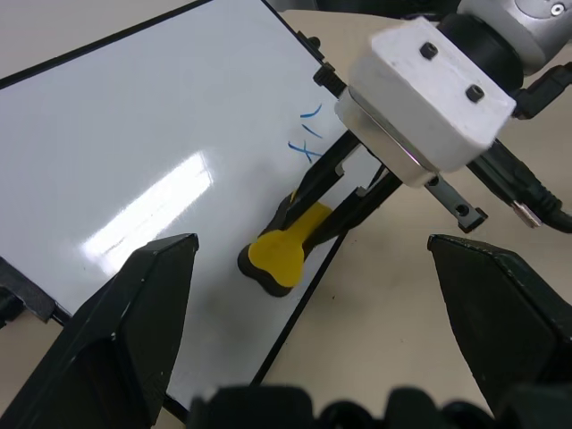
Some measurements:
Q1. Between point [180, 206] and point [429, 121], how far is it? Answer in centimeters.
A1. It comes to 14.4 cm.

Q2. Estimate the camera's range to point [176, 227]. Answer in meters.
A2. About 0.195 m from the camera.

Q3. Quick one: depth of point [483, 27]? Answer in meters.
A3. 0.138 m, roughly.

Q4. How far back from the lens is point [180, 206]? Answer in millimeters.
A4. Close to 201 mm.

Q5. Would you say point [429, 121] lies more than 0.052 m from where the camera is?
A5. yep

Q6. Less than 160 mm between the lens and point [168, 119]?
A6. nope

